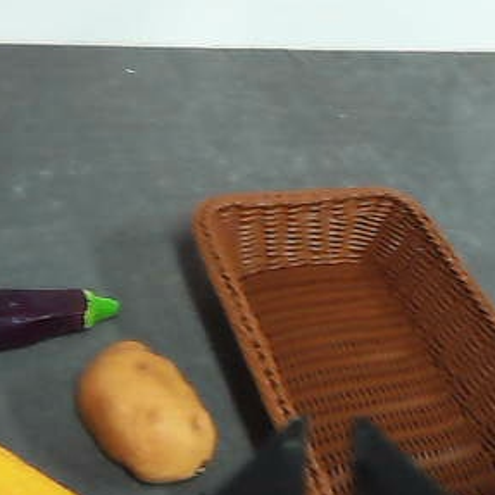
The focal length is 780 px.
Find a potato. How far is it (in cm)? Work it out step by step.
Pixel: (140, 409)
Endpoints: (101, 351), (187, 476)
Size in the image = √((187 − 101)² + (476 − 351)²) = 152 px
Physical size ≈ 9.0 cm
Depth = focal length × physical size ÷ size in the image = 780 × 9.0 ÷ 152 = 46.2 cm
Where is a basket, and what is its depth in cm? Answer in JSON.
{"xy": [359, 318], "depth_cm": 60.7}
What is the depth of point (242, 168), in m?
0.720
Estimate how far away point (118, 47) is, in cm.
81.2
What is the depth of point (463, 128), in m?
0.883
